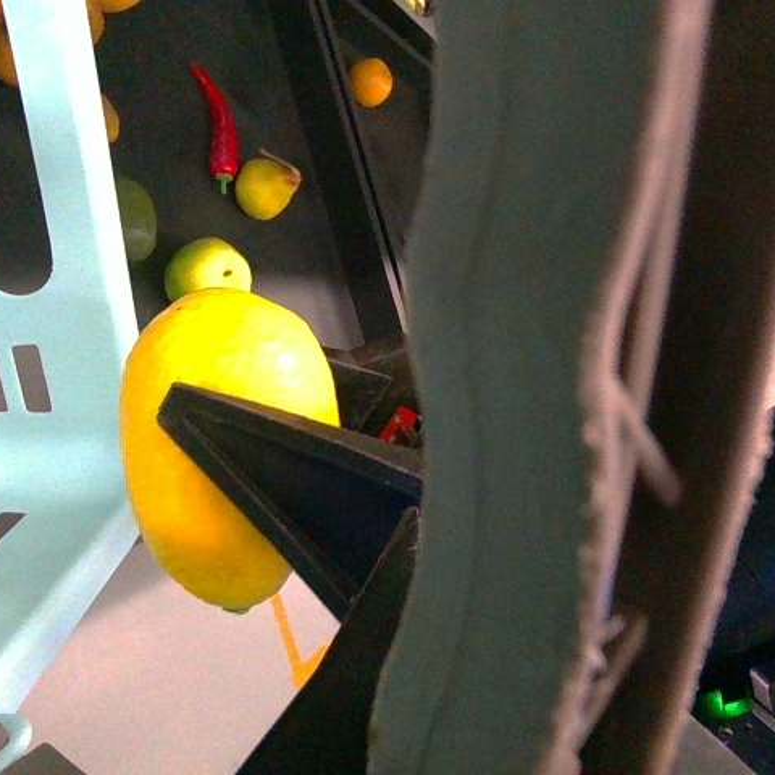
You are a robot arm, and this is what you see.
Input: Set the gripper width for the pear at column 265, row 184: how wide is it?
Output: 0.067 m
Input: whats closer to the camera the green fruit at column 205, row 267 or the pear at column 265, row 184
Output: the green fruit
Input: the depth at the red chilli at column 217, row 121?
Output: 0.754 m
